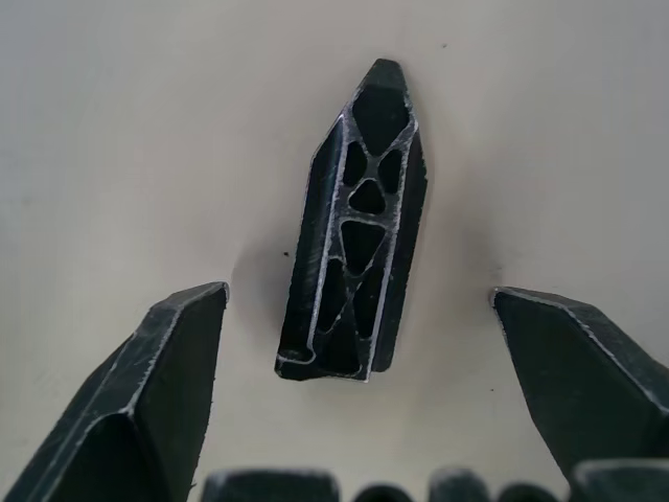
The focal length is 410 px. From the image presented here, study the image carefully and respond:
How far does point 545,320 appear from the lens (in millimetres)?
81

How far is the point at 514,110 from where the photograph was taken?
0.10m

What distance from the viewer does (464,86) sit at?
0.10 metres

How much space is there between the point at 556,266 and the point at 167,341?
0.308 feet

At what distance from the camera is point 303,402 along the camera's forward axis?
0.11 meters

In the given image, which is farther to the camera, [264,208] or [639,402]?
[264,208]

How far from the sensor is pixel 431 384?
4.29 inches

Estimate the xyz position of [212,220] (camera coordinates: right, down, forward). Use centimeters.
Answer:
(-3.3, -0.8, 11.0)

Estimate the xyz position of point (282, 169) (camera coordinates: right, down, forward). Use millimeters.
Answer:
(-13, -21, 106)

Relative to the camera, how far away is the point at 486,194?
10.4 centimetres

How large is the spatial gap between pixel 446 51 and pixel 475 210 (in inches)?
1.58

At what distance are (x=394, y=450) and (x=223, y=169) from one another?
89mm

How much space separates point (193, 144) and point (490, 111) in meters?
0.08

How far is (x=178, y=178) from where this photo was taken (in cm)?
10.9

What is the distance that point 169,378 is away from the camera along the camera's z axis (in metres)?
0.07

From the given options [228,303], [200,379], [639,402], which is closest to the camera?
[639,402]

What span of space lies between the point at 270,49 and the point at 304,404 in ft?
0.30

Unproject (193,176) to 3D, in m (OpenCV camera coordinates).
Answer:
(-0.037, -0.020, 0.108)

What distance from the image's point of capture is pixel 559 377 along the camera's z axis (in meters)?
0.08

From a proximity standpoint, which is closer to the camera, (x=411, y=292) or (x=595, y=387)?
(x=595, y=387)

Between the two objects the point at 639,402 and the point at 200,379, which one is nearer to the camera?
the point at 639,402

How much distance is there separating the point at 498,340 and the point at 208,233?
0.271 feet

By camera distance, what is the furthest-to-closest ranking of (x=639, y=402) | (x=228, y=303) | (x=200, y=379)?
(x=228, y=303) → (x=200, y=379) → (x=639, y=402)
